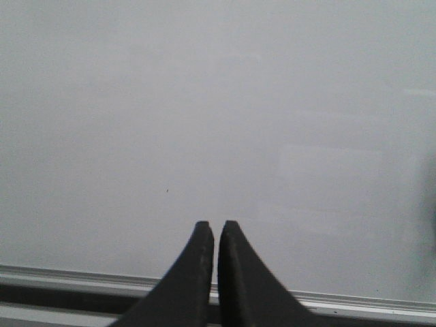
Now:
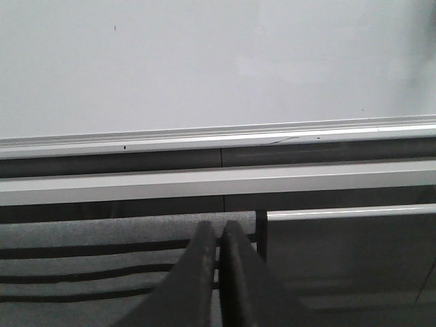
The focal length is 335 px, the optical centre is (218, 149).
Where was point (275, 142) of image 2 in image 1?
hidden
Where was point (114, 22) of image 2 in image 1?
[167, 186]
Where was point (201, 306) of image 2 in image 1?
on the gripper
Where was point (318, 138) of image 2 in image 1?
[335, 312]
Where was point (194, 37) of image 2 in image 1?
[230, 206]
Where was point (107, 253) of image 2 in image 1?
out of view
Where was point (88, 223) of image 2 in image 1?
out of view
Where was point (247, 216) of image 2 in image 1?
out of view
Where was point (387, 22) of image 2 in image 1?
[395, 218]
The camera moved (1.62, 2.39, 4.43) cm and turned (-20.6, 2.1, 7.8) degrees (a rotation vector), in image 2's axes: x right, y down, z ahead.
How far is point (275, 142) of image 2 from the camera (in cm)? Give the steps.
In image 1: hidden, so can't triangulate
Depth ≈ 29.4 cm
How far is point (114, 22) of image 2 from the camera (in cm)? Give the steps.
In image 1: (167, 186)
Lens distortion: small
Corrected for the turn = (167, 186) rotated by (20.6, -2.1, -7.8) degrees = (150, 72)
Shift in y = 72 - 22 = 50 px
Pixels from centre = 72 - 149 = -77 px
Depth = (focal length · move down - pixels from centre · move ahead) / shift = (335 · 2.39 - (-77) · 4.43) / 50 = (800.65 - (-341.11)) / 50 = 1141.76 / 50 = 22.8 cm
